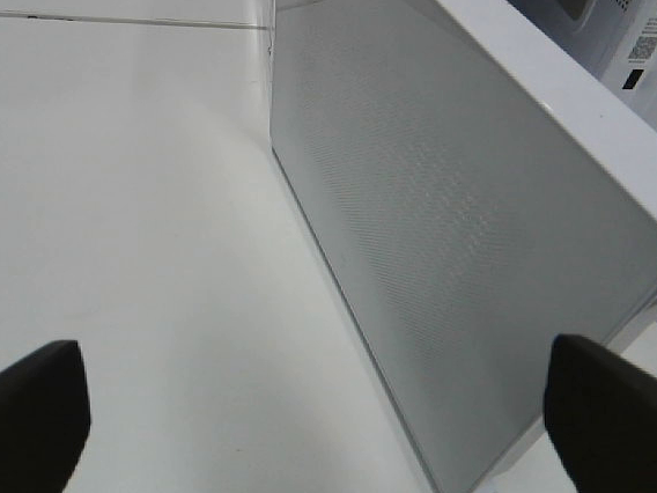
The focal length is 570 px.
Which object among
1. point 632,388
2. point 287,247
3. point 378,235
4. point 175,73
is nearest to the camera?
point 632,388

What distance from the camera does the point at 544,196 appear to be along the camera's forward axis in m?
0.205

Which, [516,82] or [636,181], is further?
[516,82]

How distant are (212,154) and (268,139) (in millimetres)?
59

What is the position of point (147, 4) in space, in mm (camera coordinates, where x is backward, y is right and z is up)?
(-694, -222, 297)

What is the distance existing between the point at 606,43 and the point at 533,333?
13.77 inches

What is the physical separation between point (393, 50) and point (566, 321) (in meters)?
0.154

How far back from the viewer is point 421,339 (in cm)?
32.7

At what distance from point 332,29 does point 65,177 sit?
0.284 m

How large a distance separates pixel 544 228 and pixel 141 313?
0.994ft

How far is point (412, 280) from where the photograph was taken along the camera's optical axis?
1.054 feet

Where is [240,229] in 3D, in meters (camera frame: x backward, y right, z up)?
(-0.477, -0.074, 0.014)

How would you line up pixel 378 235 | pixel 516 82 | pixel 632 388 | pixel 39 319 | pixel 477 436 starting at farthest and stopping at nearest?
pixel 39 319 > pixel 378 235 > pixel 477 436 > pixel 516 82 > pixel 632 388

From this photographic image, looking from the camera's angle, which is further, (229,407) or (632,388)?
(229,407)

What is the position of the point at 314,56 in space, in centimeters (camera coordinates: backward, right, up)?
(-38.6, -1.0, 13.0)

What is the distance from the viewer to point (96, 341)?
398 mm

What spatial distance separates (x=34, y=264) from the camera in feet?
1.424

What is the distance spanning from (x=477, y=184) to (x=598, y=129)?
0.060 meters

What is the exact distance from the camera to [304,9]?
38.7cm

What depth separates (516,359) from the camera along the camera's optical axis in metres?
0.244

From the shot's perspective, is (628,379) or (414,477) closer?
(628,379)

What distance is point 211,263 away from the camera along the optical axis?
1.483 feet

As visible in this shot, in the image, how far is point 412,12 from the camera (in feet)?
0.850
